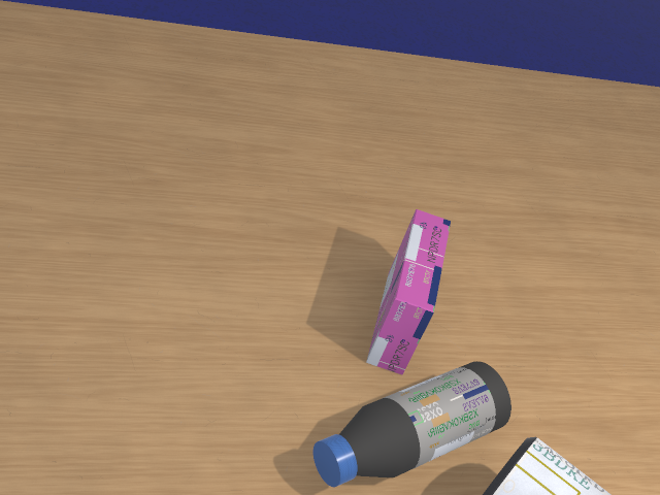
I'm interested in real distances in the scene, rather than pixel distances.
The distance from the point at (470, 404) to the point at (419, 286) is 89 mm.
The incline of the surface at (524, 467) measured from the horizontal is 13 degrees.
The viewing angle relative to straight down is 47 degrees.
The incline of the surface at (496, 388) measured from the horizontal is 19 degrees.
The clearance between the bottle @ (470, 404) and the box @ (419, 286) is 25 mm.
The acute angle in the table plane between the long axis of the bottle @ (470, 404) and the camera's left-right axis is 33 degrees.
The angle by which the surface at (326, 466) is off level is 90 degrees.
